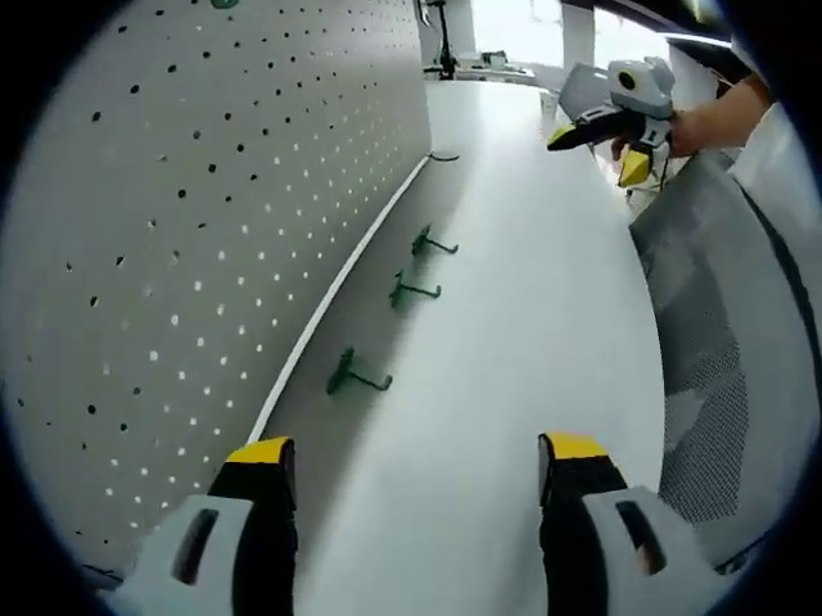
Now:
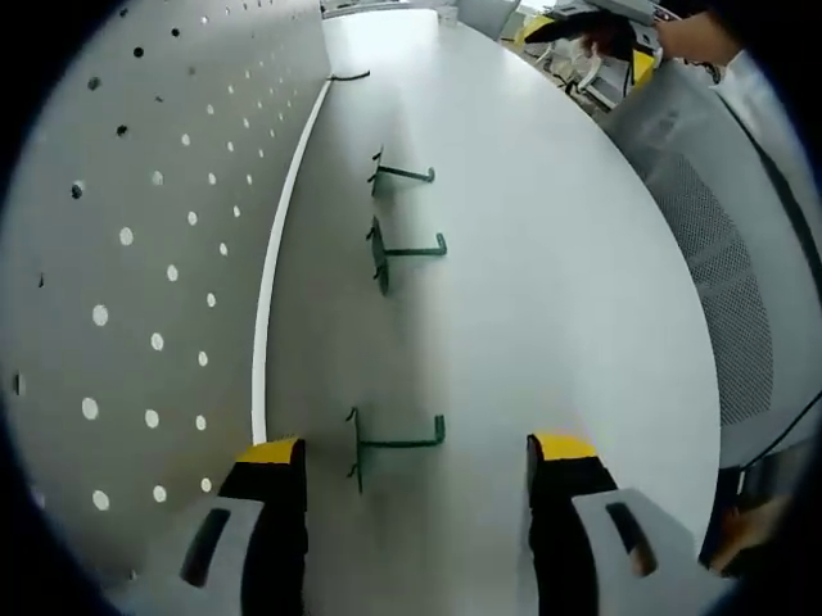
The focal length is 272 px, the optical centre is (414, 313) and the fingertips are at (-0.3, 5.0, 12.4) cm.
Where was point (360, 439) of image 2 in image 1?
[346, 369]
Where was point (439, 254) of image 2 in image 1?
[434, 297]
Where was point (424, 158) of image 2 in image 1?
[462, 236]
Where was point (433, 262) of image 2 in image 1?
[428, 300]
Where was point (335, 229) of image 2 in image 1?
[378, 271]
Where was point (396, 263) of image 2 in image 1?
[405, 293]
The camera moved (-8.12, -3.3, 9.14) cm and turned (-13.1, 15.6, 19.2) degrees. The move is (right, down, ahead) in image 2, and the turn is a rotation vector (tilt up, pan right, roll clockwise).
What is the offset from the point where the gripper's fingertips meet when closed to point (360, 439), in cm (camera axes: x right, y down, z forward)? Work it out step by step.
In image 1: (346, 369)
Lens distortion: small
Corrected for the turn = (346, 369) rotated by (13.1, -15.6, -19.2) degrees = (279, 343)
Disparity in y = 343 - 439 = -96 px
Pixels from centre = 343 - 313 = 30 px
Depth = (focal length × move down - pixels from centre × move ahead) / disparity = (272 × (-3.3) - 30 × 9.14) / (-96) = (-897.6 - 274.2) / (-96) = -1171.8 / (-96) = 12.2 cm
Right of the camera ≈ -2.7 cm
Down from the camera ≈ 6.2 cm
From the fingertips = (right, down, depth) - fingertips = (-2.7, 6.2, 12.2) - (-0.3, 5.0, 12.4) = (-2.4, 1.2, -0.2) cm
Between the fingers? maybe
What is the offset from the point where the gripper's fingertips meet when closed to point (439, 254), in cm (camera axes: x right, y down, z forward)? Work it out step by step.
In image 1: (434, 297)
Lens distortion: small
Corrected for the turn = (434, 297) rotated by (13.1, -15.6, -19.2) degrees = (342, 239)
Disparity in x = 342 - 439 = -97 px
Pixels from centre = 342 - 414 = -72 px
Depth = (focal length × move right - pixels from centre × move ahead) / disparity = (272 × (-8.12) - (-72) × 9.14) / (-97) = (-2208.64 - (-658.08)) / (-97) = -1550.56 / (-97) = 16.0 cm
Right of the camera = (x - centre x) × depth / focal length = (439 - 414) × 16.0 / 272 = 1.5 cm
Down from the camera = (y - centre y) × depth / focal length = (254 - 313) × 16.0 / 272 = -3.5 cm
From the fingertips = (right, down, depth) - fingertips = (1.5, -3.5, 16.0) - (-0.3, 5.0, 12.4) = (1.8, -8.5, 3.6) cm
Between the fingers? no
